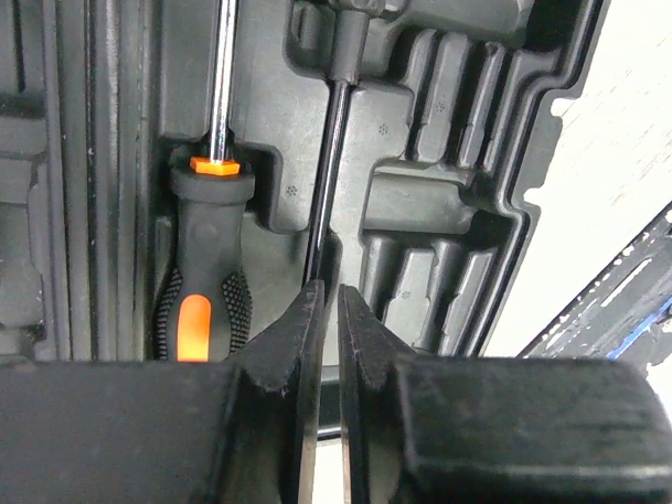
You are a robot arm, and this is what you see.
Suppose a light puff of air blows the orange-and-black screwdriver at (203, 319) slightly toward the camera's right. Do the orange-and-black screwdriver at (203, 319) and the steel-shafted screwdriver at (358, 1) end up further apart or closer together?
closer together

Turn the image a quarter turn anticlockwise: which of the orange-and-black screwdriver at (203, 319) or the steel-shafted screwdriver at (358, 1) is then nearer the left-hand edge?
the steel-shafted screwdriver

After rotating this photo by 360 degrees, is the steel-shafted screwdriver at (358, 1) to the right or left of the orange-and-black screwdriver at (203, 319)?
right

